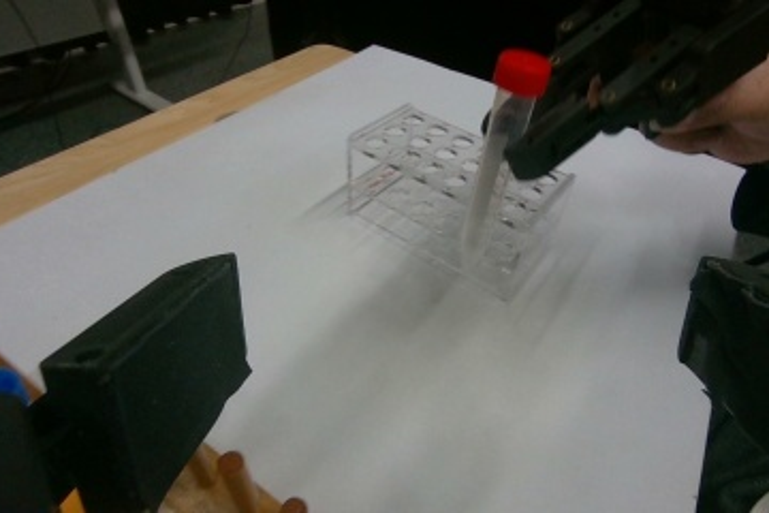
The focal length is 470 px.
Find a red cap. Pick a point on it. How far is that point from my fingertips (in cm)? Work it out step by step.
Where the fingertips would meet: at (458, 288), depth ~ 11.4 cm
Red cap: at (524, 67), depth ~ 17.6 cm
Ahead = object depth - fingertip depth = 17.6 - 11.4 = 6.2 cm
Right of the fingertips ~ 3.1 cm
Down from the fingertips ~ -8.0 cm
Total distance = sqrt(ahead**2 + right**2 + down**2) = sqrt(6.2**2 + 3.1**2 + (-8.0)**2) = 10.6 cm
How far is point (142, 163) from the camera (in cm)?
42.5
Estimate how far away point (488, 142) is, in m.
0.204
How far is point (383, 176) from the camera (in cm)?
35.6
